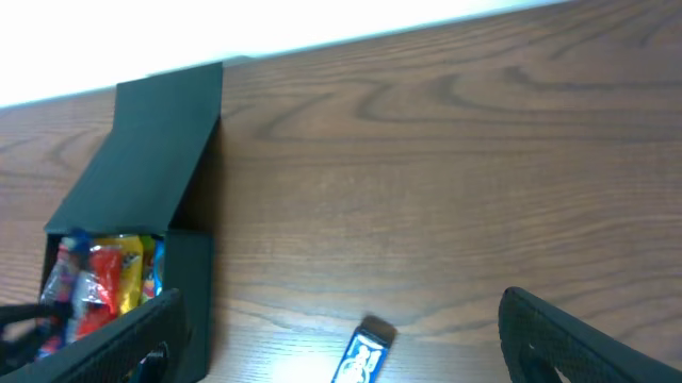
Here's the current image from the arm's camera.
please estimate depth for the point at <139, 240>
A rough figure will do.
44 cm
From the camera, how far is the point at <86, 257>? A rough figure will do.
41 cm
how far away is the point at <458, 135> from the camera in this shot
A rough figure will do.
38 cm
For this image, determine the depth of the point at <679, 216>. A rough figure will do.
30 cm
